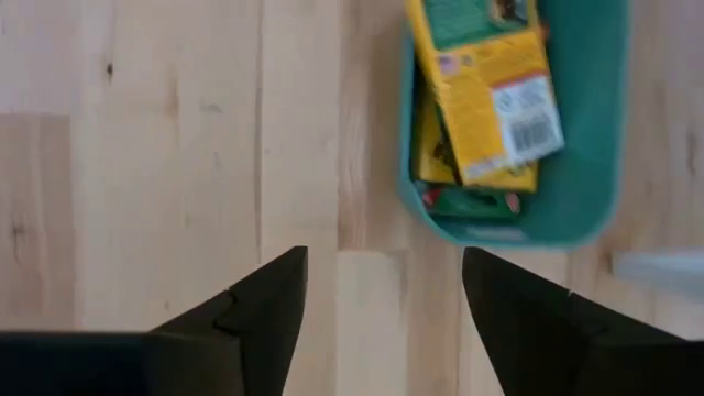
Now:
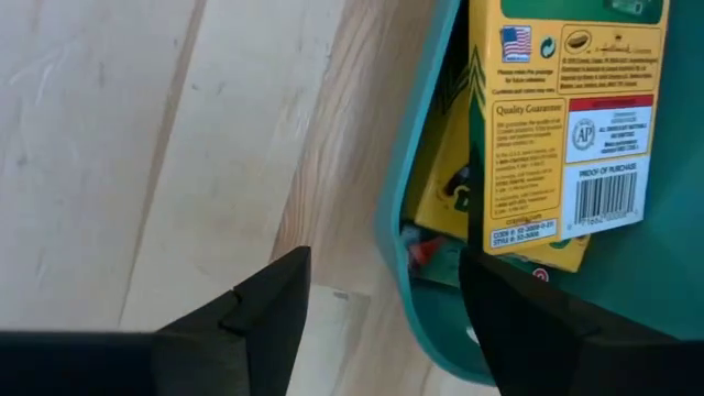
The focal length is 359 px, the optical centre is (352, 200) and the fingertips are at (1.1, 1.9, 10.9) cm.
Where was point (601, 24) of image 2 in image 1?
[495, 40]
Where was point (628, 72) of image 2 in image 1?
[522, 59]
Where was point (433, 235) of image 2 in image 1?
[435, 186]
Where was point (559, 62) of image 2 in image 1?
[477, 66]
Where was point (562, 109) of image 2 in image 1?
[487, 91]
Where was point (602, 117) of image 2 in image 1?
[514, 90]
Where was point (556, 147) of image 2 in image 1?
[490, 114]
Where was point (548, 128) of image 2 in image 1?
[482, 104]
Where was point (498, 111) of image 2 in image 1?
[449, 102]
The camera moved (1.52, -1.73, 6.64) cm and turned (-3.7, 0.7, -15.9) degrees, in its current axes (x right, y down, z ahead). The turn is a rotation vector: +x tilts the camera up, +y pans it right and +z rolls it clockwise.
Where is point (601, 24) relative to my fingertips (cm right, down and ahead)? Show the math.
In image 1: (495, 40)
Lens distortion: small
Without the rotation = (495, 40) rotated by (3.7, -0.7, 15.9) degrees = (536, 59)
Parallax in x = 536 − 601 = -65 px
Pixels from centre = 536 − 352 = 184 px
Depth = (focal length × move right − pixels from centre × move ahead) / parallax = (359 × 1.52 − 184 × 6.64) / (-65) = (545.68 − 1221.76) / (-65) = -676.08 / (-65) = 10.4 cm
Right of the camera = (x − centre x) × depth / focal length = (601 − 352) × 10.4 / 359 = 7.2 cm
Down from the camera = (y − centre y) × depth / focal length = (24 − 200) × 10.4 / 359 = -5.1 cm
Offset = (right, down, depth) − fingertips = (7.2, -5.1, 10.4) − (1.1, 1.9, 10.9) = (6.1, -7.0, -0.5) cm
Is that point where the fingertips would close? no
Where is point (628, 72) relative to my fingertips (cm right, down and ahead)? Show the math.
In image 1: (522, 59)
Lens distortion: small
Without the rotation = (522, 59) rotated by (3.7, -0.7, 15.9) degrees = (556, 86)
Parallax in x = 556 − 628 = -72 px
Pixels from centre = 556 − 352 = 204 px
Depth = (focal length × move right − pixels from centre × move ahead) / parallax = (359 × 1.52 − 204 × 6.64) / (-72) = (545.68 − 1354.56) / (-72) = -808.88 / (-72) = 11.2 cm
Right of the camera = (x − centre x) × depth / focal length = (628 − 352) × 11.2 / 359 = 8.6 cm
Down from the camera = (y − centre y) × depth / focal length = (72 − 200) × 11.2 / 359 = -4.0 cm
Offset = (right, down, depth) − fingertips = (8.6, -4.0, 11.2) − (1.1, 1.9, 10.9) = (7.5, -5.9, 0.3) cm
Is that point where the fingertips would close? no
